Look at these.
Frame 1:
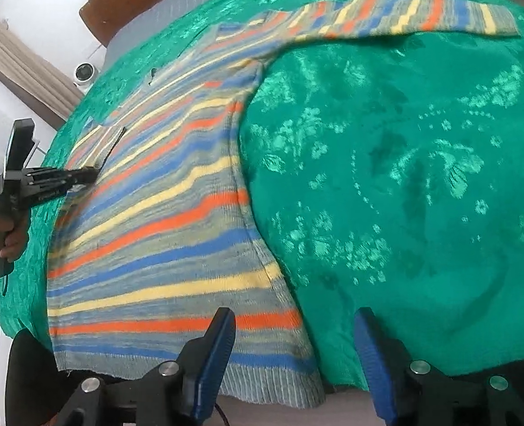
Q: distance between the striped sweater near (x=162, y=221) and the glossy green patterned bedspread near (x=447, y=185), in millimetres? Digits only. 188
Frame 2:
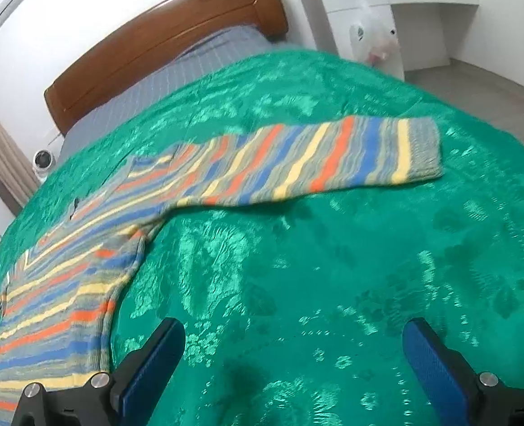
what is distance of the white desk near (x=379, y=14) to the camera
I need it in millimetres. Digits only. 1232
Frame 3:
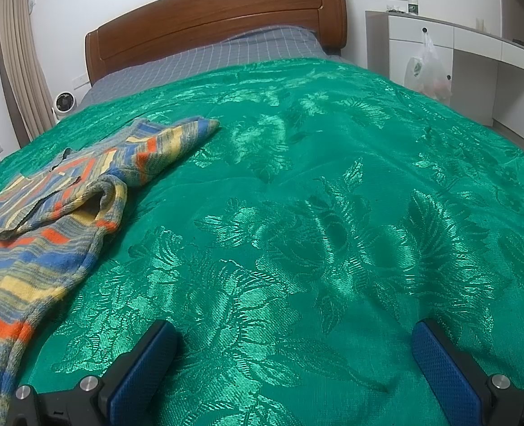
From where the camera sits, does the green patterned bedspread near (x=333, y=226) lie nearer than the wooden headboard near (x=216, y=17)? Yes.
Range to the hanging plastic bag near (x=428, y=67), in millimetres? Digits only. 1177
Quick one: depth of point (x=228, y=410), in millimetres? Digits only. 70
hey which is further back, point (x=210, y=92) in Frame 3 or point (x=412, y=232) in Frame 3 point (x=210, y=92) in Frame 3
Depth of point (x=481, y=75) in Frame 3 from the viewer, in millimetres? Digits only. 1535
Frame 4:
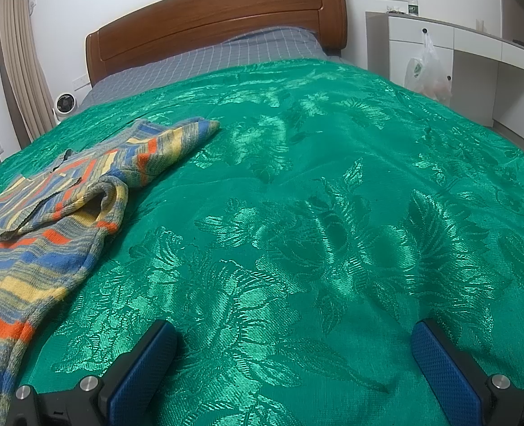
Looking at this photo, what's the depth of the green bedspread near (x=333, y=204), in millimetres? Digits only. 149
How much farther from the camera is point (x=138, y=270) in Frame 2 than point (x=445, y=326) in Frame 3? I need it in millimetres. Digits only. 137
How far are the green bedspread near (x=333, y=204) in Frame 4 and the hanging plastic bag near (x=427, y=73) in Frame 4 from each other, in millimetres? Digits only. 1543
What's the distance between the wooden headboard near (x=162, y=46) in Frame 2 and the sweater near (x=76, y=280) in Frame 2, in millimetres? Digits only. 1837
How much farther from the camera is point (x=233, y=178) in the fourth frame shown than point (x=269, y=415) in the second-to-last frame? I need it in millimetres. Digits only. 125
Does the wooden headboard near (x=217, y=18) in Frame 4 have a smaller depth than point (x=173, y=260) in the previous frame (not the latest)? No.
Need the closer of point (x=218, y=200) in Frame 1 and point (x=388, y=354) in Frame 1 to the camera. point (x=388, y=354) in Frame 1
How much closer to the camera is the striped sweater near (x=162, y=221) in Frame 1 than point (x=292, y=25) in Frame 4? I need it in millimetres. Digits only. 1250
